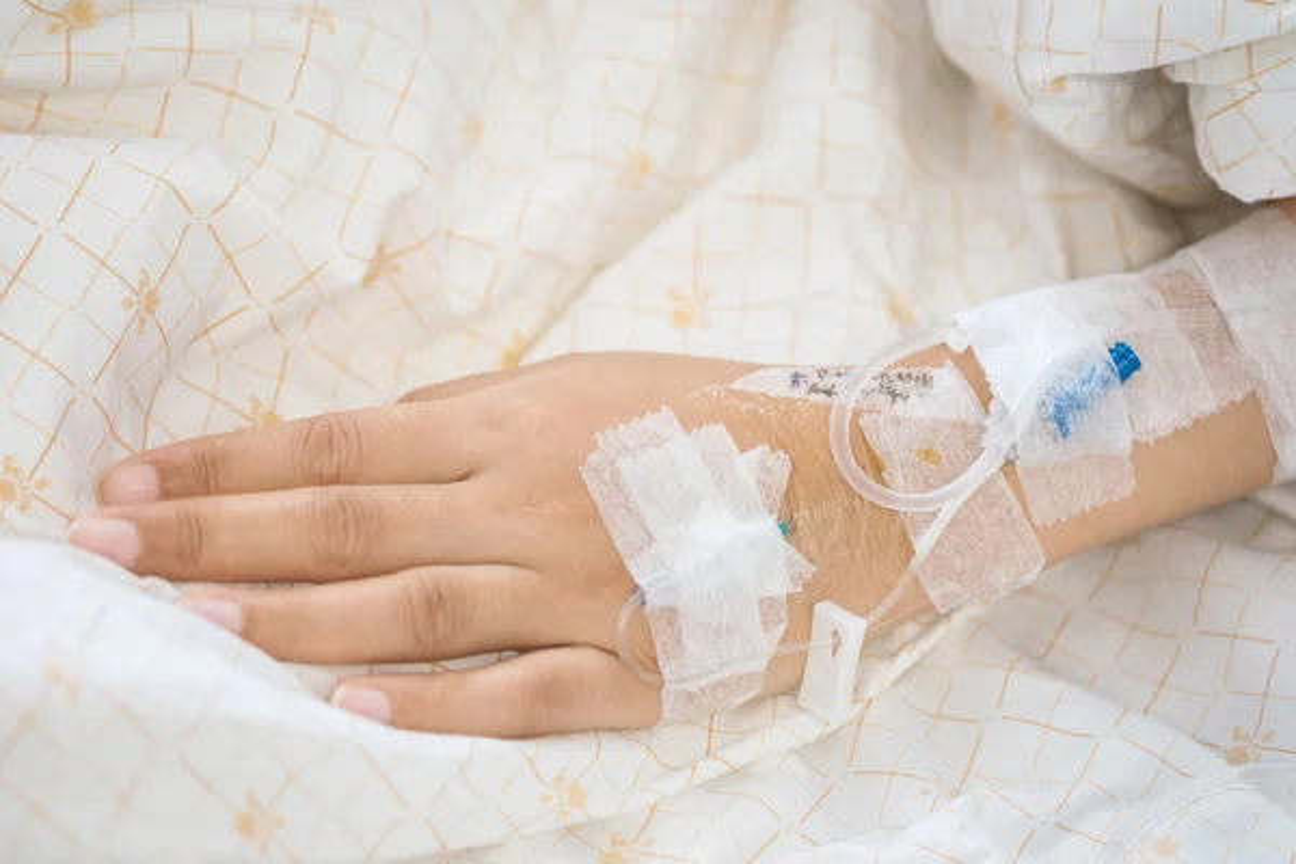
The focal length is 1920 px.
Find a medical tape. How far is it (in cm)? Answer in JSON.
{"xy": [700, 554], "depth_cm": 40.0}
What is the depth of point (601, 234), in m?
0.47
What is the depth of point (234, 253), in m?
0.42
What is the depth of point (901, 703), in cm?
43.7
